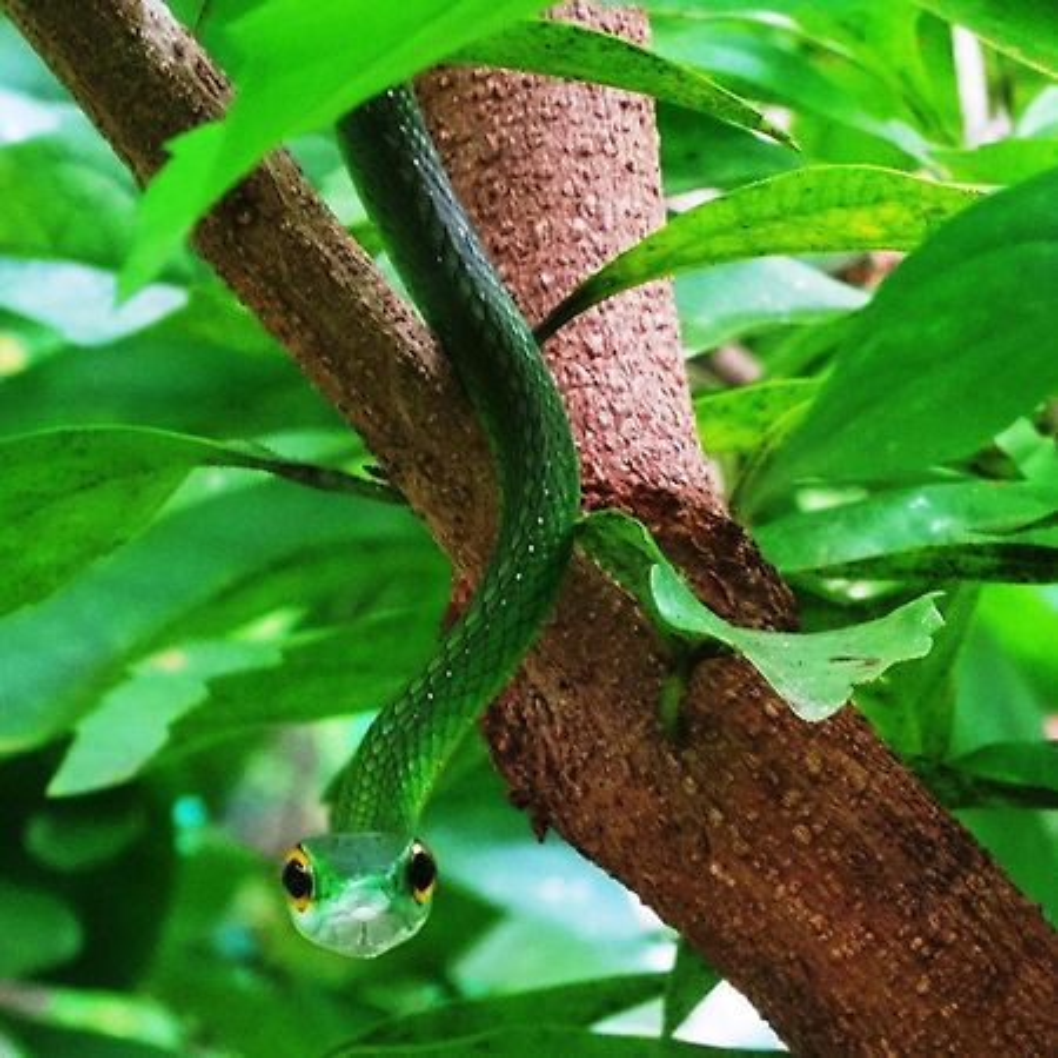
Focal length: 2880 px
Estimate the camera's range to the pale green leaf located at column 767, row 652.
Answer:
32.2 cm.
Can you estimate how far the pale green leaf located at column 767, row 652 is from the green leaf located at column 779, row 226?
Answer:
7.2 cm.
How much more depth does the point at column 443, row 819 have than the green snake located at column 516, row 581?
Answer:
18.3 cm.
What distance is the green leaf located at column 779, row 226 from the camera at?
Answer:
37.1 cm.
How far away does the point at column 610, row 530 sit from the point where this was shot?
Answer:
35.4 cm.
